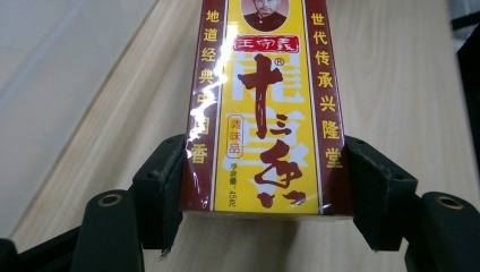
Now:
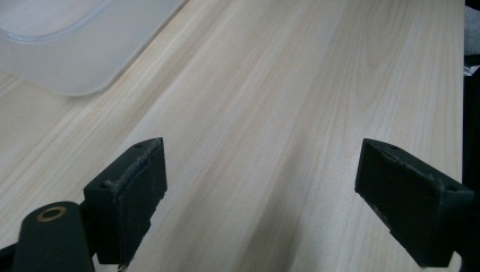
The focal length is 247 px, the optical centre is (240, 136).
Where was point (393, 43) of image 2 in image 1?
[383, 78]
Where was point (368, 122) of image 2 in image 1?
hidden
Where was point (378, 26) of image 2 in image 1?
[362, 57]
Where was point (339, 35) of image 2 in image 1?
hidden
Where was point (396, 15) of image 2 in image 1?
[379, 37]
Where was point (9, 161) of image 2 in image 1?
out of view
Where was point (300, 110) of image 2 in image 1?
hidden
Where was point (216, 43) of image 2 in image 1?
[166, 121]
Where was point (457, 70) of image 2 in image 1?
[458, 103]
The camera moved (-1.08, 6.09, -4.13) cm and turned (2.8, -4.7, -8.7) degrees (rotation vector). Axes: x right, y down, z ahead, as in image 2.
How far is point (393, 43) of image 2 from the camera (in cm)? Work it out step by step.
In image 1: (383, 78)
Lens distortion: small
With the camera's turn undone = (383, 78) rotated by (-2.8, 4.7, 8.7) degrees = (417, 113)
Shift in y = 113 − 43 = 70 px
Pixels from centre = 113 − 136 = -23 px
Depth = (focal length × move down − pixels from centre × move ahead) ÷ shift = (247 × 6.09 − (-23) × (-4.13)) ÷ 70 = (1504.23 − 94.99) ÷ 70 = 1409.24 ÷ 70 = 20.1 cm
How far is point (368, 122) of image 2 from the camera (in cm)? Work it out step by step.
In image 1: hidden, so can't triangulate
Depth ≈ 16.1 cm
